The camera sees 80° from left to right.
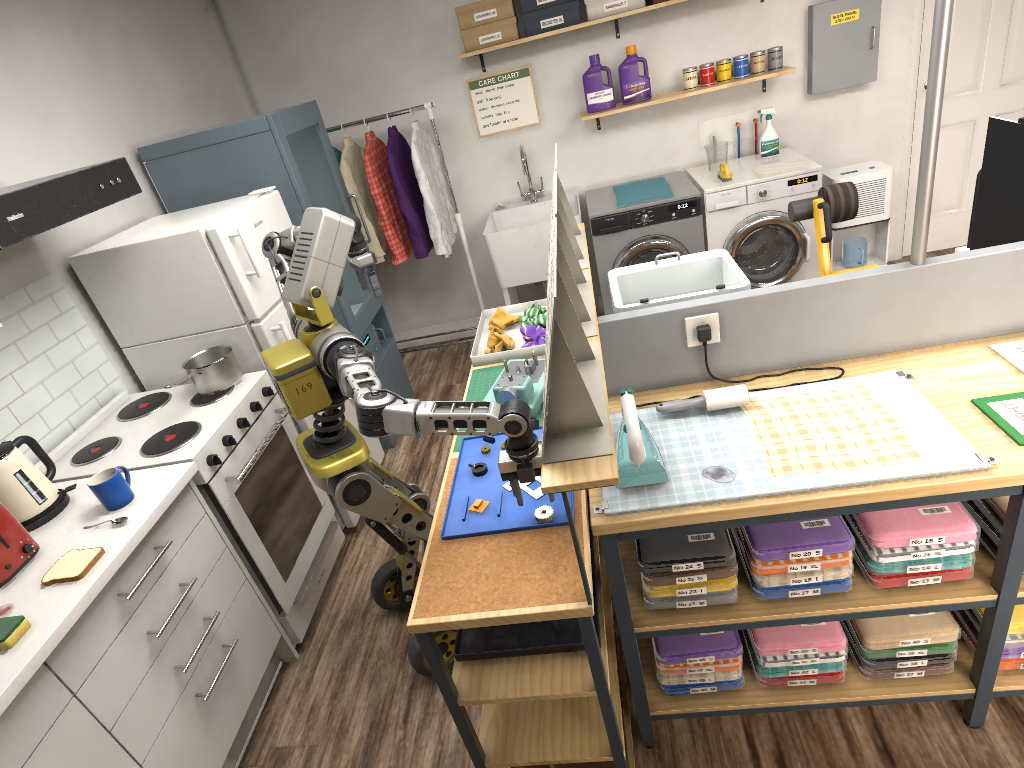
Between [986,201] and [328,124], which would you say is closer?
[986,201]

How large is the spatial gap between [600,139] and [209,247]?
244.5 cm

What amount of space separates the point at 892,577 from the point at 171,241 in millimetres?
2378

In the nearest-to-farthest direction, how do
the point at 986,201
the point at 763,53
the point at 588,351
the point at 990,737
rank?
1. the point at 588,351
2. the point at 990,737
3. the point at 986,201
4. the point at 763,53

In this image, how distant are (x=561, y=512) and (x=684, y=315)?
61.2cm

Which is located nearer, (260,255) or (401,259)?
(260,255)

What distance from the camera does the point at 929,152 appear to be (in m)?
1.356

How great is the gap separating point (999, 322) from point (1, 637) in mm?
2400

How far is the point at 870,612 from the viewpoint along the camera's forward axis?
1.402 metres

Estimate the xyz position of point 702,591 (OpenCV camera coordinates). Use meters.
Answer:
(0.450, 0.490, 1.452)

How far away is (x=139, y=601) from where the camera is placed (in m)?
1.599

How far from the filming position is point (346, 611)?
2.414m

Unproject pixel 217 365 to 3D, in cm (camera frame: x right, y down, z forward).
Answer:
(-104.3, -6.6, 217.7)

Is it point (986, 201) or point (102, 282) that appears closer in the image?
point (986, 201)

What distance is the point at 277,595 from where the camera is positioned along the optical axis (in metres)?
2.144

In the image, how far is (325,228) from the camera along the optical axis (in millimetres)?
1569

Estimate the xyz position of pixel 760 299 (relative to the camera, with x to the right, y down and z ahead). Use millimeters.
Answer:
(625, -212, 1545)

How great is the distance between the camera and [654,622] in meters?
1.482

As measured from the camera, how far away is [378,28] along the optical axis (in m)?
3.492

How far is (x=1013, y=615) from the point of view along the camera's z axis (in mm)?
1478

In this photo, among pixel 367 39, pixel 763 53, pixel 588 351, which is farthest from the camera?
pixel 367 39

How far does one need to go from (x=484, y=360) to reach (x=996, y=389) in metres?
1.356

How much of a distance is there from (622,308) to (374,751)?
5.056ft
